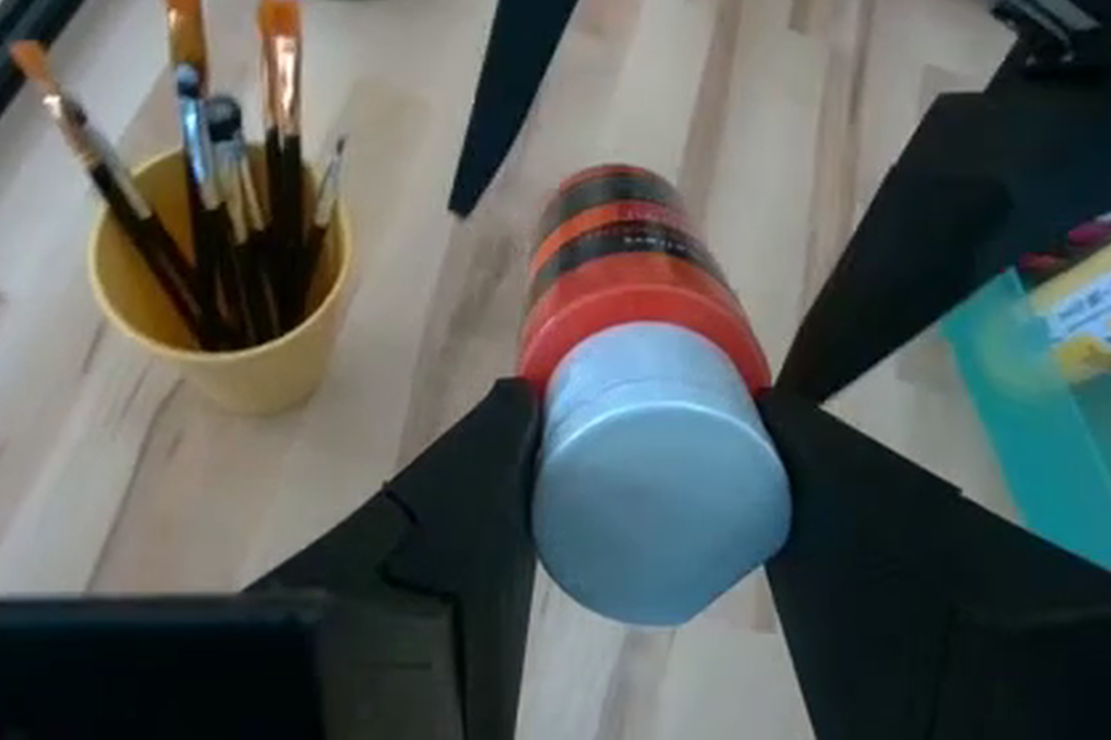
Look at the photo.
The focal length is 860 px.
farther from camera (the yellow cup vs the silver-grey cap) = the yellow cup
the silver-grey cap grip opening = 1 in
